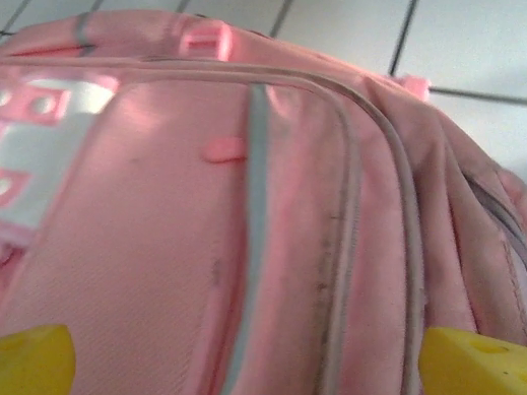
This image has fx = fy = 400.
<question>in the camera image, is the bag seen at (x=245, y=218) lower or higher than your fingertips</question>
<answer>higher</answer>
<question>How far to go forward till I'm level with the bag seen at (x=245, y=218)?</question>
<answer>8.0 cm</answer>
